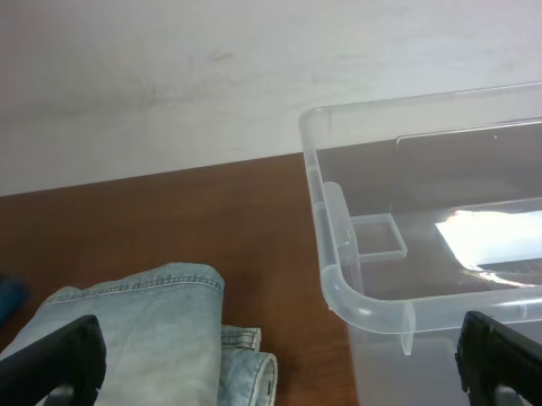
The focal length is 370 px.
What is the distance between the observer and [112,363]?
0.267 m

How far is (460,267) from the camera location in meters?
0.336

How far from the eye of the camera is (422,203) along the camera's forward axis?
1.326ft

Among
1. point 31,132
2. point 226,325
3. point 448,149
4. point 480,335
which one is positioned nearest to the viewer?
point 480,335

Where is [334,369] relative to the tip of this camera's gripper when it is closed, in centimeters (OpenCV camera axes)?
(4.5, 9.0, 17.6)

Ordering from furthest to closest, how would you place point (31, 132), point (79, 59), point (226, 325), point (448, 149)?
point (31, 132), point (79, 59), point (448, 149), point (226, 325)

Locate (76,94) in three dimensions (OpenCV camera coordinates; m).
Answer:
(-0.295, -0.165, 0.564)

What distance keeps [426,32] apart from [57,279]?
1.951ft

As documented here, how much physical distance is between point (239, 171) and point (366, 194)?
251mm

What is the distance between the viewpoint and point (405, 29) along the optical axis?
1.755ft

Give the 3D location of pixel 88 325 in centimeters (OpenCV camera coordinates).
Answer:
(-4.4, 3.0, 9.0)

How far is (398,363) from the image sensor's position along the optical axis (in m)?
0.260

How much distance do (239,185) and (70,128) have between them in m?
0.287

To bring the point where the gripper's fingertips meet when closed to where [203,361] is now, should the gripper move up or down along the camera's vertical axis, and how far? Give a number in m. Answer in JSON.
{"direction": "down", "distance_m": 0.070}

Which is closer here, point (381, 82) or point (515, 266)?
point (515, 266)

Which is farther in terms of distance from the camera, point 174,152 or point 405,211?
point 174,152

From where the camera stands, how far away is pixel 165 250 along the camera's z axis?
43.4cm

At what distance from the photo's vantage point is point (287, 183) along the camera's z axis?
1.761ft

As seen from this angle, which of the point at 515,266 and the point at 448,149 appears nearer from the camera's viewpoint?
the point at 515,266

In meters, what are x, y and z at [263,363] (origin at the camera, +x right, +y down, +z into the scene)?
(-0.005, 0.109, 0.247)

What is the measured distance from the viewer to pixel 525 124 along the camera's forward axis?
0.352 meters

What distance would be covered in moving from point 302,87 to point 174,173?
25.2 centimetres

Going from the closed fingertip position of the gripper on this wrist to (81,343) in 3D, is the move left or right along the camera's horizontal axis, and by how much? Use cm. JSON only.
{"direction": "left", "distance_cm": 4.7}

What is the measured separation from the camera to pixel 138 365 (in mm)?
258

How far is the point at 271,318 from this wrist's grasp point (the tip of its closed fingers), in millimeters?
237

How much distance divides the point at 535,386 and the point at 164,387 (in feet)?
0.735

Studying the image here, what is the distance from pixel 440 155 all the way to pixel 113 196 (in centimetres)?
46.8
